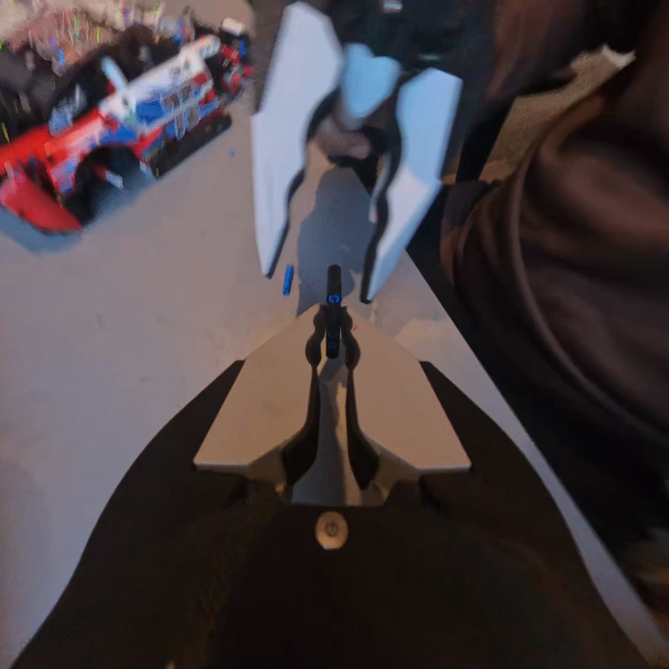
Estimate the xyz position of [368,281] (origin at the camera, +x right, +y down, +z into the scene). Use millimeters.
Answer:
(17, -26, 137)

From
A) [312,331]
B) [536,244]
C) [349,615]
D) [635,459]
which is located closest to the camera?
[349,615]

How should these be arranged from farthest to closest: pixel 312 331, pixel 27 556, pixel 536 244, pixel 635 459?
pixel 635 459, pixel 536 244, pixel 27 556, pixel 312 331

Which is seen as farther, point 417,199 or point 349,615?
point 417,199

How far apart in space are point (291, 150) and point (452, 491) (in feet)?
0.430

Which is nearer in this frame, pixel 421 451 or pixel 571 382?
pixel 421 451

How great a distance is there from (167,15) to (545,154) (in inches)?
18.70

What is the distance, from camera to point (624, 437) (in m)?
0.252

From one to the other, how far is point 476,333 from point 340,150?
22.2cm

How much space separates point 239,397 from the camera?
82mm

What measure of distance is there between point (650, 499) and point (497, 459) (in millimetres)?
339

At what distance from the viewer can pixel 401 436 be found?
71 mm

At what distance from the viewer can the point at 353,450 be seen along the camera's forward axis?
0.252 ft

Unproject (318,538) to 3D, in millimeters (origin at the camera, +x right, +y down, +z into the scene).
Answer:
(-3, 36, 50)

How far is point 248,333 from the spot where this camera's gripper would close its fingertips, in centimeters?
7.7

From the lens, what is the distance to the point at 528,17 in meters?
0.218

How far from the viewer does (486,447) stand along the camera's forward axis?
6.8 cm

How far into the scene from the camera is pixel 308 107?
11.4 cm

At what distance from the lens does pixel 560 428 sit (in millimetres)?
264

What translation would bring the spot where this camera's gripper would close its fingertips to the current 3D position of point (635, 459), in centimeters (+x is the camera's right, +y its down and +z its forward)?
(28.2, 13.1, 11.0)

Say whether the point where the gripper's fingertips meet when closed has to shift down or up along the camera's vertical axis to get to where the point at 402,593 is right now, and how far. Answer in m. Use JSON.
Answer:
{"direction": "down", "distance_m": 0.055}

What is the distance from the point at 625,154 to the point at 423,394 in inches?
9.78

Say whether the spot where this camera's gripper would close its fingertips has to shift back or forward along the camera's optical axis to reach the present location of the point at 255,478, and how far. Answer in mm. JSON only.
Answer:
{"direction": "back", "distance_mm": 89}

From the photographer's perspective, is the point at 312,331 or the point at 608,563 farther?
the point at 608,563

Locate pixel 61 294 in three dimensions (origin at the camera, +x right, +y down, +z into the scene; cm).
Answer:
(-19.9, -2.9, 20.4)

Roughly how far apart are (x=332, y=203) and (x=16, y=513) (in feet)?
0.948

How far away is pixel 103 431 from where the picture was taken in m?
0.170
